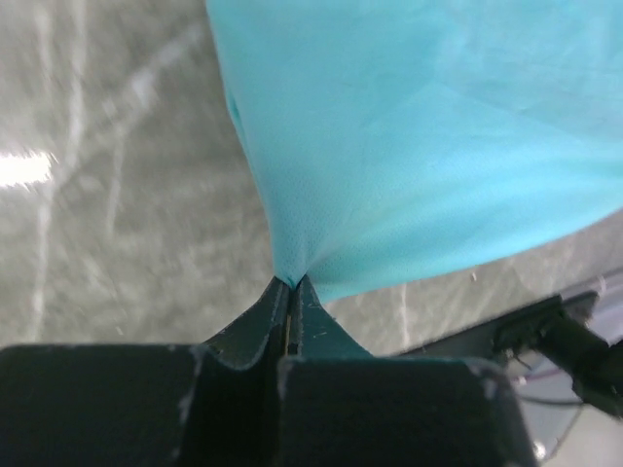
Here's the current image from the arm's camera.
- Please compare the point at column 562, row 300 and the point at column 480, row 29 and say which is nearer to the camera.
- the point at column 480, row 29
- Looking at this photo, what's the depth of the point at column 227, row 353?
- around 74 mm
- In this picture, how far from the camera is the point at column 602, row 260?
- around 513 mm
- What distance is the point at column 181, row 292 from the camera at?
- around 248 mm
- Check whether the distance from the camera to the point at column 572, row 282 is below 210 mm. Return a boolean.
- false
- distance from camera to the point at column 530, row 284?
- around 453 mm
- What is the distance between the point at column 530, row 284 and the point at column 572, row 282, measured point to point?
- around 102 mm
